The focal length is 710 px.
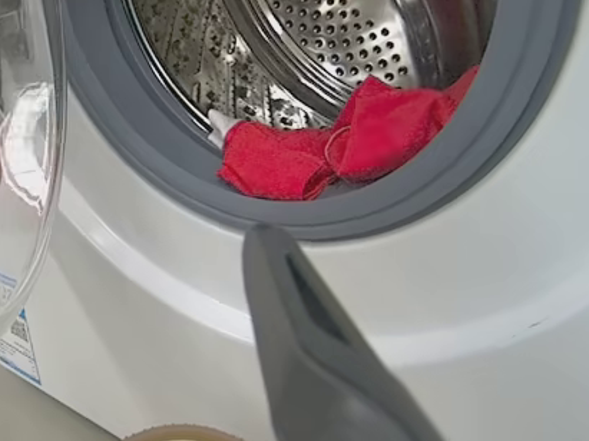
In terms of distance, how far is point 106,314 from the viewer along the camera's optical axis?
0.592 m

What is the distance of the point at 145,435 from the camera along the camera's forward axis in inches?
21.11

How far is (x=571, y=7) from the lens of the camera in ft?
1.128

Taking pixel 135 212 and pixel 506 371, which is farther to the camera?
pixel 135 212

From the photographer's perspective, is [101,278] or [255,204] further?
[101,278]

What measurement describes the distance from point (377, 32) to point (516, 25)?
413 millimetres

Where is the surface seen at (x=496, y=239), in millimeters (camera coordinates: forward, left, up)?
(418, -100, -8)

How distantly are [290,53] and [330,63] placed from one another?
0.044 meters

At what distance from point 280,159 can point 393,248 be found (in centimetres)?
9.5

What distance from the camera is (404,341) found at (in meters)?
0.469

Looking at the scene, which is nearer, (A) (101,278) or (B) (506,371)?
(B) (506,371)

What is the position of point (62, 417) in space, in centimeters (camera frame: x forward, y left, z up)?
(72.3, 23.6, -20.7)

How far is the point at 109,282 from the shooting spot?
0.569m

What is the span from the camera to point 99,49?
49.9 centimetres

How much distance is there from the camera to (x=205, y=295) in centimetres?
54.0

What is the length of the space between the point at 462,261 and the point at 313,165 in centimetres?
10.7

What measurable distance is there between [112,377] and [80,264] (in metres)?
0.116

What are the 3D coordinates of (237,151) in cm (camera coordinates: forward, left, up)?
(50.5, 3.9, 4.8)

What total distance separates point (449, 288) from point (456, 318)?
18mm

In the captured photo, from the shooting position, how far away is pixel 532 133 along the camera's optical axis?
0.380 m

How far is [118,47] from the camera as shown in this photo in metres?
0.524
